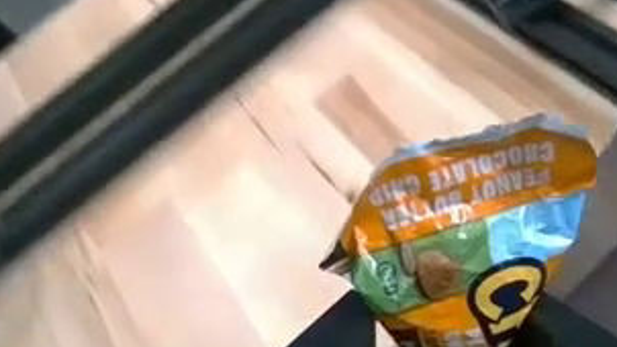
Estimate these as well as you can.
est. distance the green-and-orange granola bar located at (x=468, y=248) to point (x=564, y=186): 14 mm
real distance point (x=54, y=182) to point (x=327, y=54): 167 mm
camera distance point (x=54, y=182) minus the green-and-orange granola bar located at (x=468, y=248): 300 mm
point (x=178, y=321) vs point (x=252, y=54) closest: point (x=178, y=321)
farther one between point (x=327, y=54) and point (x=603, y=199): point (x=327, y=54)
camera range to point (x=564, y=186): 80 mm
